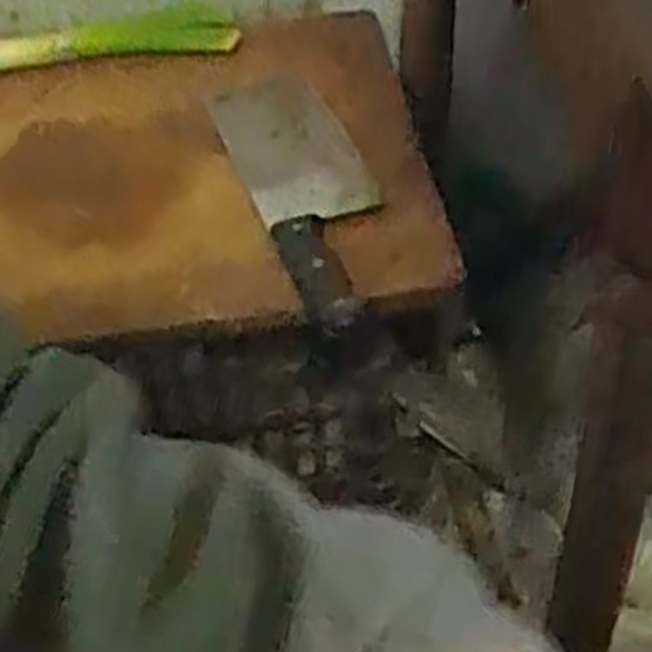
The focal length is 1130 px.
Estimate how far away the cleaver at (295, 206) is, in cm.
73.1
